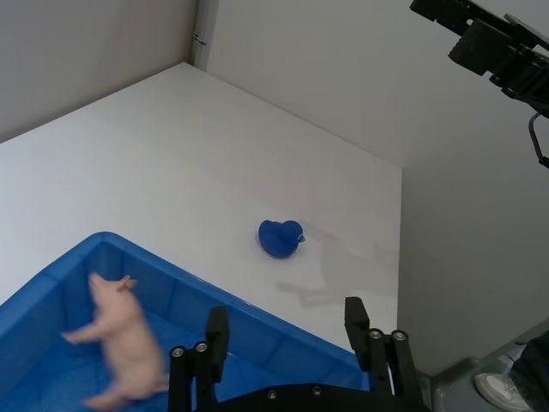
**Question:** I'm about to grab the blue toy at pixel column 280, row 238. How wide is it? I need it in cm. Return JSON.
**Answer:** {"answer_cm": 5.2}

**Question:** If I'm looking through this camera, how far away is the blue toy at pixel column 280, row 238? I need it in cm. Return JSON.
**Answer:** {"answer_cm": 38.2}

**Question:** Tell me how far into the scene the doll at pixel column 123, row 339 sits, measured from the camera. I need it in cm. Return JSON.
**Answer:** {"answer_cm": 24.5}

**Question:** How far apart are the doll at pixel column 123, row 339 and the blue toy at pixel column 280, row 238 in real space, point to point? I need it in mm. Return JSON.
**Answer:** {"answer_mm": 190}

